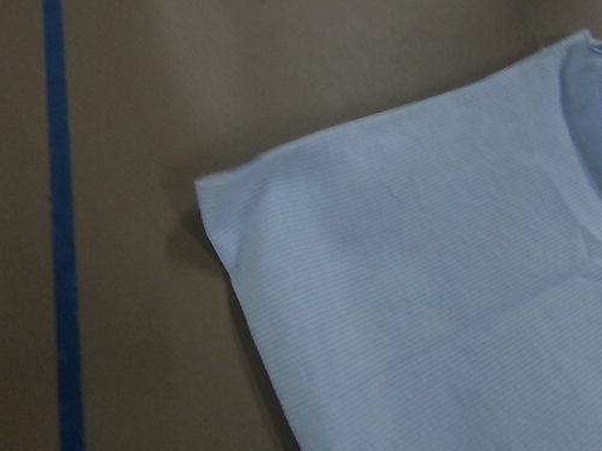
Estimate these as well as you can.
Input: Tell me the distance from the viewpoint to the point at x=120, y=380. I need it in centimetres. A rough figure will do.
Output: approx. 26 centimetres
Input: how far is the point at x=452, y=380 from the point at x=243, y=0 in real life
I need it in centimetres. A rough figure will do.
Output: approx. 25 centimetres
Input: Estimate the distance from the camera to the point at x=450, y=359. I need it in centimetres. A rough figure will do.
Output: approx. 28 centimetres
